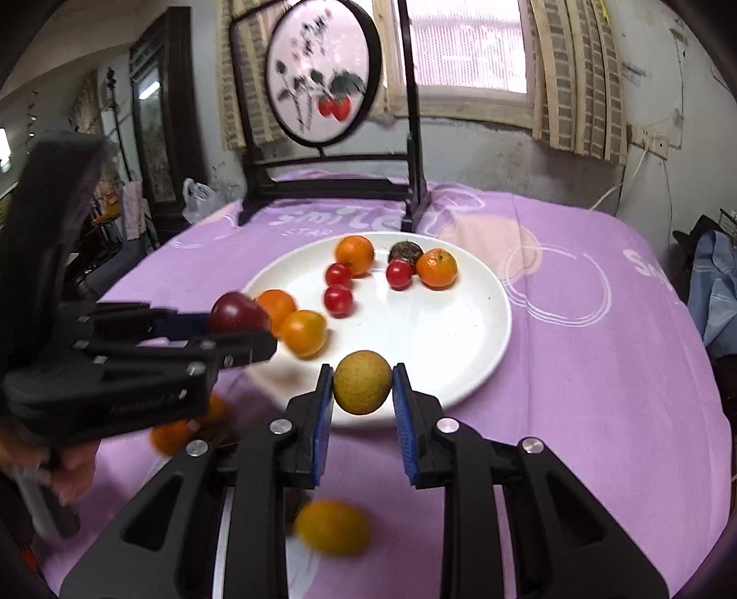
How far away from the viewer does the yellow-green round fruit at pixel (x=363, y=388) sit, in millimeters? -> 108
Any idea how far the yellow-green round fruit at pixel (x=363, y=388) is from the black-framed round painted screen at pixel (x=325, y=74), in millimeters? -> 449
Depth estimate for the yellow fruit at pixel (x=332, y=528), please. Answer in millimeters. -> 108
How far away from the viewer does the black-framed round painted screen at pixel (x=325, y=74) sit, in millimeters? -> 331
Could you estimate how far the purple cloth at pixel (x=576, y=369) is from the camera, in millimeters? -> 184
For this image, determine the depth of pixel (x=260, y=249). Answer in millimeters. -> 396
